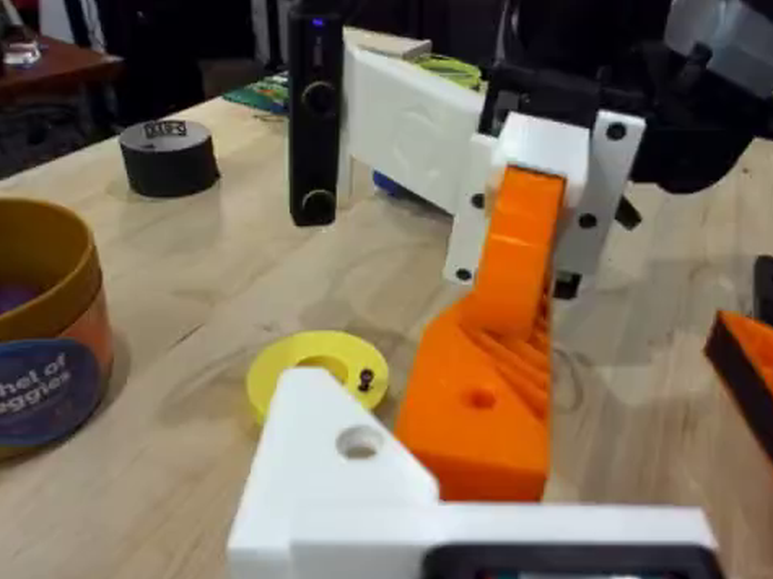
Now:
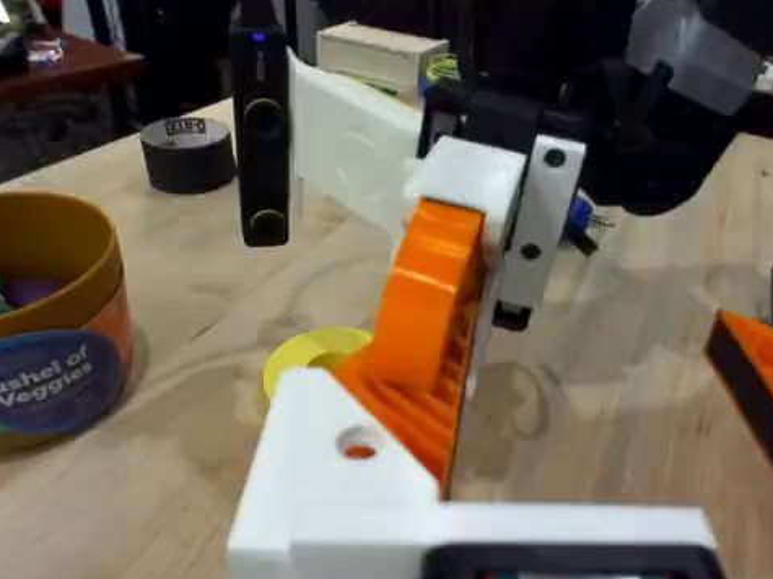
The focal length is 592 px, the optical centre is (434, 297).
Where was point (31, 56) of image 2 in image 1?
[8, 58]
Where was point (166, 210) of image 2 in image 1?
[145, 214]
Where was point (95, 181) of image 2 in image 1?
[72, 185]
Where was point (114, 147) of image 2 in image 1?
[93, 150]
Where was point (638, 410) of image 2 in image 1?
[624, 409]
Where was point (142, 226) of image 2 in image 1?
[120, 231]
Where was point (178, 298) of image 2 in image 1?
[159, 304]
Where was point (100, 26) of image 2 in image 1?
[78, 29]
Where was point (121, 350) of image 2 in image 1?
[100, 358]
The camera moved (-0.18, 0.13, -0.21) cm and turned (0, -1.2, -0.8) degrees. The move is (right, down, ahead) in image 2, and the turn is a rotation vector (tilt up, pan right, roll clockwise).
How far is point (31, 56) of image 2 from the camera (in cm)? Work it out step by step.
In image 1: (8, 58)
Lens distortion: small
Without the rotation = (8, 58) rotated by (0, 1.2, 0.8) degrees = (30, 56)
Shift in x = 30 - 31 = -1 px, too small to triangulate
Depth by eye ≈ 120.5 cm
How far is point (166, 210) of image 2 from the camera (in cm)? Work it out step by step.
In image 1: (145, 214)
Lens distortion: small
Without the rotation = (145, 214) rotated by (0, 1.2, 0.8) degrees = (161, 211)
Shift in x = 161 - 166 = -5 px, too small to triangulate
Depth by eye ≈ 55.6 cm
